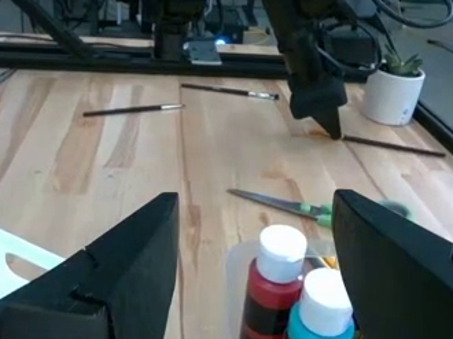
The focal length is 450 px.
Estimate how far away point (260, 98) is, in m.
0.680
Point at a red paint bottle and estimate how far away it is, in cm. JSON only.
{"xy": [275, 266], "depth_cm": 24.2}
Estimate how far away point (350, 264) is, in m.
0.096
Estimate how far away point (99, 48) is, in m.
0.759
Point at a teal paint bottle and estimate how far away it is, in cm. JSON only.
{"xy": [321, 328], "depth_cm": 22.7}
